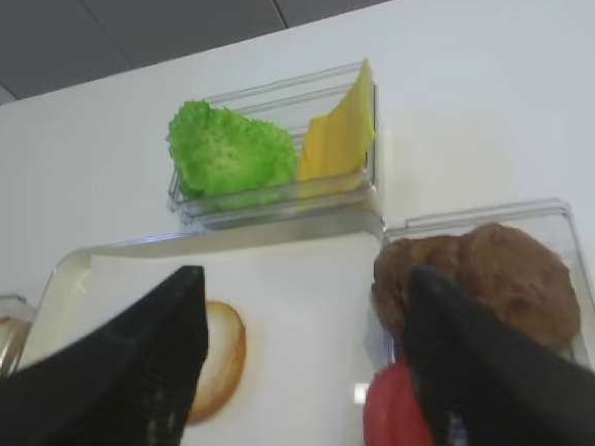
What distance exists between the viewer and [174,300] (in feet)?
0.327

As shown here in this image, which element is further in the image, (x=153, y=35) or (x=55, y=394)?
(x=153, y=35)

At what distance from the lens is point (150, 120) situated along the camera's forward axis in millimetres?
670

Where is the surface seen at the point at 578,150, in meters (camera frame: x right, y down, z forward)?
(0.235, -0.060, 0.414)

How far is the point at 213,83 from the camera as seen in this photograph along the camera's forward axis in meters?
0.661

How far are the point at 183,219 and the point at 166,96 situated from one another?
0.279 m

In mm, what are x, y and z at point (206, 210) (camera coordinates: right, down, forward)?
(-84, -12, 463)

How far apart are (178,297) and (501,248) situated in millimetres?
285

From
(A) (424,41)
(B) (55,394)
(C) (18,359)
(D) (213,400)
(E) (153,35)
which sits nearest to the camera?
(B) (55,394)

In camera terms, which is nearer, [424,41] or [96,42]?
[424,41]

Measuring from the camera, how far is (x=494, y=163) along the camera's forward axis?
0.437 m

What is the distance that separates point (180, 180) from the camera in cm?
46.4

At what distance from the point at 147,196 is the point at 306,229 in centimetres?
22.6

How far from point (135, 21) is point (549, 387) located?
3.588 feet

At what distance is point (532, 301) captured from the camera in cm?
32.5

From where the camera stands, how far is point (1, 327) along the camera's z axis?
52.5cm

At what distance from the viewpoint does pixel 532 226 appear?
0.352m

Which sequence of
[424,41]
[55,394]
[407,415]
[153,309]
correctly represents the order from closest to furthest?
1. [55,394]
2. [153,309]
3. [407,415]
4. [424,41]

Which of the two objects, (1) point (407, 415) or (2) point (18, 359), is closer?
(1) point (407, 415)

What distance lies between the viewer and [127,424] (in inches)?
3.05

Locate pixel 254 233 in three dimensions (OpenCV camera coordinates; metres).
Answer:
(-0.041, 0.010, 0.479)

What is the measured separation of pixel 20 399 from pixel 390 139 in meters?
0.463

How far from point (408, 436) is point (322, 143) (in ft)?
0.898
